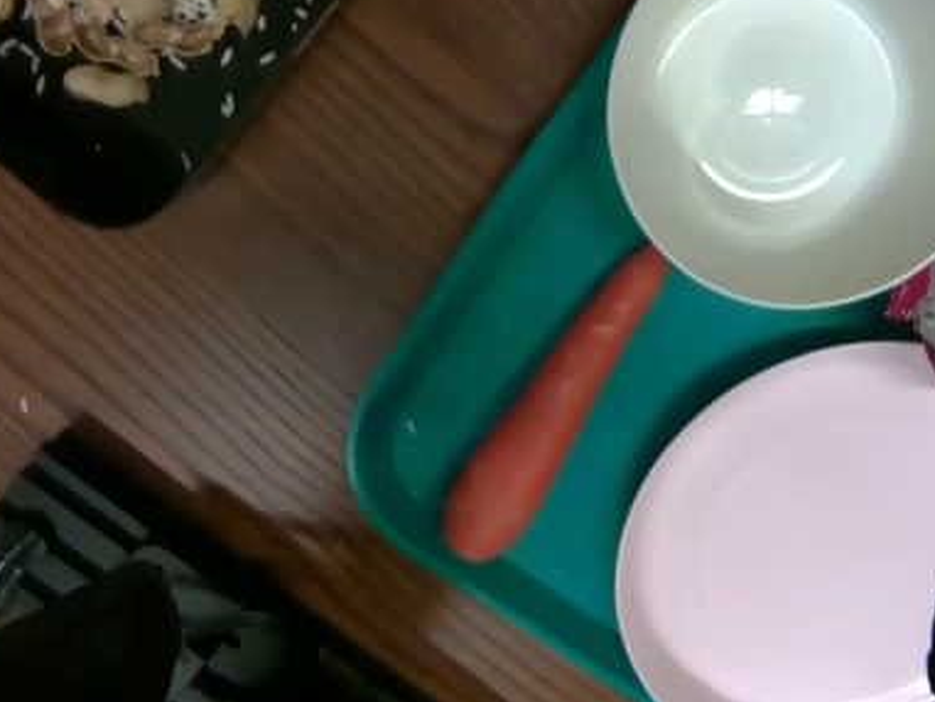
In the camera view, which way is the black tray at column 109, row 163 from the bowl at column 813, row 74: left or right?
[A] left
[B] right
[A] left
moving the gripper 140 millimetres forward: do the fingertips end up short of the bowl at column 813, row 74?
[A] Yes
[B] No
[A] Yes
